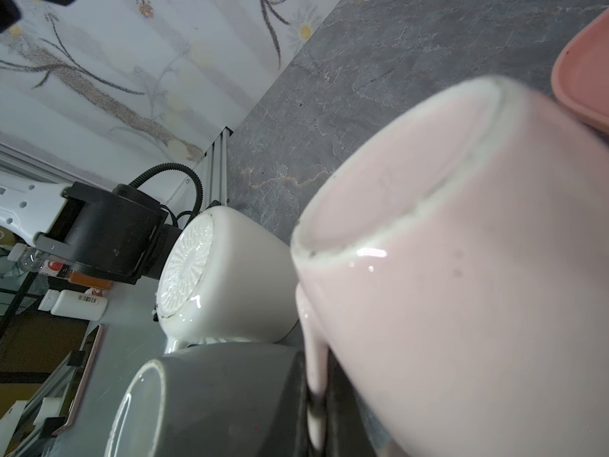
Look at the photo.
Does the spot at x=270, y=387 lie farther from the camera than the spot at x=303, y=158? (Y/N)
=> N
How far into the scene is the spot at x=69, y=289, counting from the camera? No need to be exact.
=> The camera sees the spot at x=69, y=289 at a depth of 59 centimetres.
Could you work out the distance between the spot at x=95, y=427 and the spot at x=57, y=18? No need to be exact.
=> The actual distance between the spot at x=95, y=427 and the spot at x=57, y=18 is close to 58 centimetres.
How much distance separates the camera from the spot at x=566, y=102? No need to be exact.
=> The distance between the lens and the spot at x=566, y=102 is 12 centimetres.
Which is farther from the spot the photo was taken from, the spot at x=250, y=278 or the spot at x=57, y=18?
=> From the camera's viewpoint, the farther of the spot at x=250, y=278 and the spot at x=57, y=18 is the spot at x=57, y=18.
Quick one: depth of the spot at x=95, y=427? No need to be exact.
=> The camera's distance to the spot at x=95, y=427 comes out to 41 centimetres.
